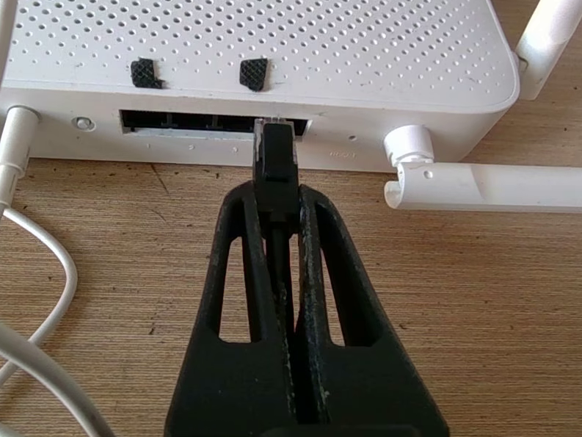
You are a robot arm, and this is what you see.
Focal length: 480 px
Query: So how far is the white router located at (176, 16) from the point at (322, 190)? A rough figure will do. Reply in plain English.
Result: distance from the white router located at (176, 16) to the point at (322, 190) is roughly 7 cm
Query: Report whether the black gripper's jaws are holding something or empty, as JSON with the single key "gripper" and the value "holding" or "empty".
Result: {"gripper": "holding"}
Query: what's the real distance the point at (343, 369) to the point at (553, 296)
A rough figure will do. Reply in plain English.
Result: The distance of the point at (343, 369) from the point at (553, 296) is about 11 cm.
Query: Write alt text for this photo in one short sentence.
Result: A black gripper holds a small connector at the ports on the back of a white router.
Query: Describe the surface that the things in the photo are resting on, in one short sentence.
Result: They are resting on a brown surface with a streaky wood-grain pattern.
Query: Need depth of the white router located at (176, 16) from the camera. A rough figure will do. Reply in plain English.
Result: The distance between the lens and the white router located at (176, 16) is 14 cm.
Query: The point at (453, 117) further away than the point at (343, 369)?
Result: yes
